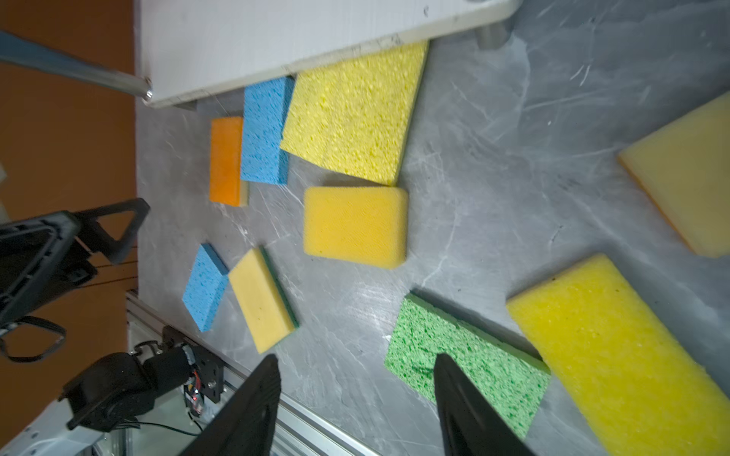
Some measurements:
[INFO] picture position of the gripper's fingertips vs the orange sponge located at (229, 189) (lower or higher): lower
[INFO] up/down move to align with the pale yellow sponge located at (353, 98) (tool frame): 7 centimetres up
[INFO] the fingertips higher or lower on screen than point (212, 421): higher
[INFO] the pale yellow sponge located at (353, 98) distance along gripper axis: 21 centimetres
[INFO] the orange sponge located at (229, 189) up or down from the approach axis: down
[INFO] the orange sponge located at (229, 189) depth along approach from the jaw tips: 28 centimetres
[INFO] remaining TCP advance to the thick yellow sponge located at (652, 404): 3 centimetres
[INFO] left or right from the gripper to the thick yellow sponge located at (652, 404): right
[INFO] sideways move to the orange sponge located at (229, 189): 18 centimetres to the left
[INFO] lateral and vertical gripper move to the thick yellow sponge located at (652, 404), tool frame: 18 centimetres to the right, then 7 centimetres down
